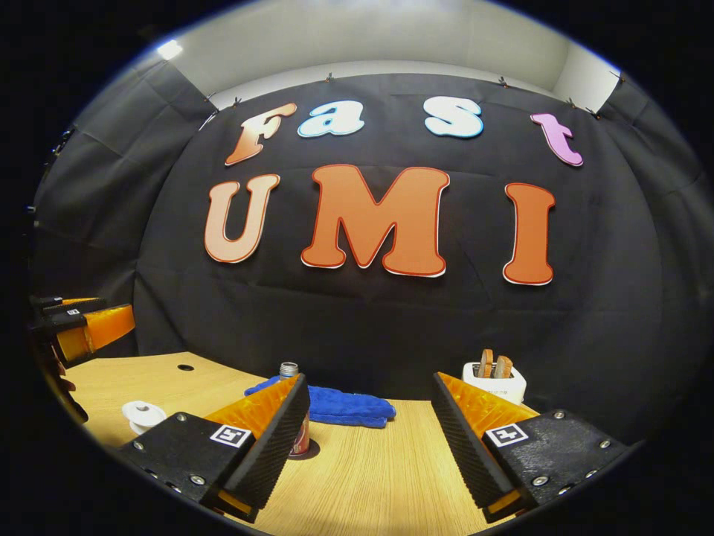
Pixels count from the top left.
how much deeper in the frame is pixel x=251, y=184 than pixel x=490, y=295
around 7.0 inches
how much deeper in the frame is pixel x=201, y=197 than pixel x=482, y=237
around 7.9 inches
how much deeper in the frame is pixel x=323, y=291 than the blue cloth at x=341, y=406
around 4.7 inches
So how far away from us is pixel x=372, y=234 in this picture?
around 21.2 inches
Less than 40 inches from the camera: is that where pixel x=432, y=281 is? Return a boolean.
true
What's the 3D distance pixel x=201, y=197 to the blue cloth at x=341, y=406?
around 33.4 inches
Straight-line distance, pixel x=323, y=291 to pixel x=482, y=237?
around 15.5 inches
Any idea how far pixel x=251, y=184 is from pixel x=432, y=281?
around 23.9 inches
